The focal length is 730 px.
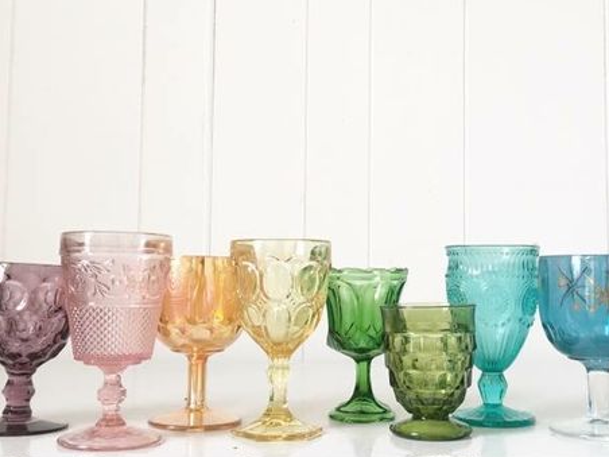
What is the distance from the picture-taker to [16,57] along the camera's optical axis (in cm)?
133

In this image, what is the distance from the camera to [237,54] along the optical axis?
1317mm

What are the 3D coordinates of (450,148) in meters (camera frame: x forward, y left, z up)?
(1.29, -0.26, 0.14)

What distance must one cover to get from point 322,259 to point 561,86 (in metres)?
0.82

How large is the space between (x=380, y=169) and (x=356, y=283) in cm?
57

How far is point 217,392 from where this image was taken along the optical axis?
90 centimetres

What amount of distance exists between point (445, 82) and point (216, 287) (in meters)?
0.75

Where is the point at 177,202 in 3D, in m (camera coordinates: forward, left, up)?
(1.29, 0.22, 0.04)

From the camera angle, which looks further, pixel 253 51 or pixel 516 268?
pixel 253 51

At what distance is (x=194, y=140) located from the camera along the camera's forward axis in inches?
51.4

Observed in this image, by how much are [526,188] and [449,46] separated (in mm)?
290

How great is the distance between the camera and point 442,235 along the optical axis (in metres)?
1.28

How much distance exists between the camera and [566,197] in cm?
128

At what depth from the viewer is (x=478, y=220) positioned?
128 centimetres

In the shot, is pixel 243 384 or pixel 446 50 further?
pixel 446 50

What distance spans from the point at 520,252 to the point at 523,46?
691 millimetres

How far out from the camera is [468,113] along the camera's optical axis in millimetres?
1294

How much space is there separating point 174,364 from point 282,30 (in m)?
0.62

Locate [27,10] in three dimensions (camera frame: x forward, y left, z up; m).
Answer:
(1.33, 0.49, 0.39)

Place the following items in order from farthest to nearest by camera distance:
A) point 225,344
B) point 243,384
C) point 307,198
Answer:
1. point 307,198
2. point 243,384
3. point 225,344

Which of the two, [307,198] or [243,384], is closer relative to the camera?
[243,384]

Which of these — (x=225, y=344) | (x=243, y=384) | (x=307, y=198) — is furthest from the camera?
(x=307, y=198)

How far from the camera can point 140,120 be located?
1.31 m
